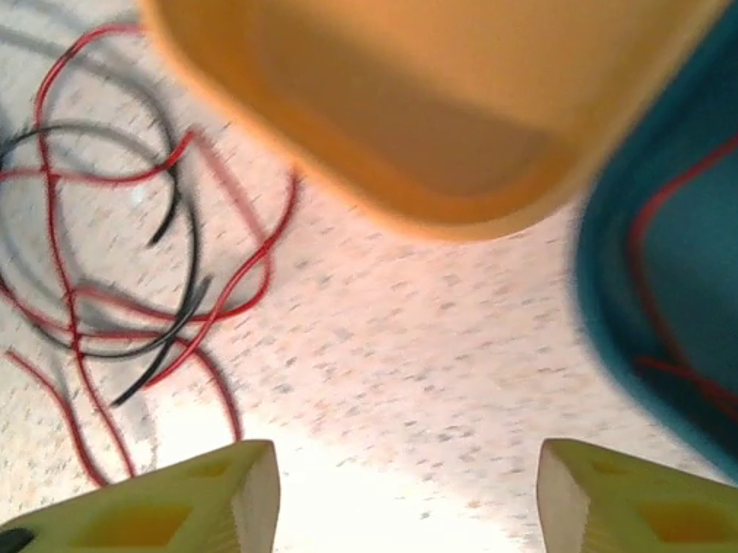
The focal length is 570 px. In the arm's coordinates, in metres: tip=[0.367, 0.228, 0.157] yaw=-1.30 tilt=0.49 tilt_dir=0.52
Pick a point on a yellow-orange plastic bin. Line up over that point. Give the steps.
Yellow-orange plastic bin: at (448, 57)
Spot straight below the gripper: (451, 347)
Offset right in the image ≈ 0.000 m
Offset up in the image ≈ 0.116 m
Image right, in the arm's axes = (cos(yaw), sin(yaw)) = (cos(-1.30), sin(-1.30)) = (0.267, -0.964)
Image up, in the arm's axes = (-sin(yaw), cos(yaw)) = (0.964, 0.267)
Move = offset right * image right + offset up * image up = 0.000 * (0.267, -0.964) + 0.116 * (0.964, 0.267) = (0.112, 0.031) m
Target = tip + move = (0.367, 0.228) + (0.112, 0.031) = (0.479, 0.259) m
Distance to move = sqrt(0.112^2 + 0.031^2) = 0.116 m
Lined up to begin with (within 0.02 m)? 0.116 >= 0.02, so no
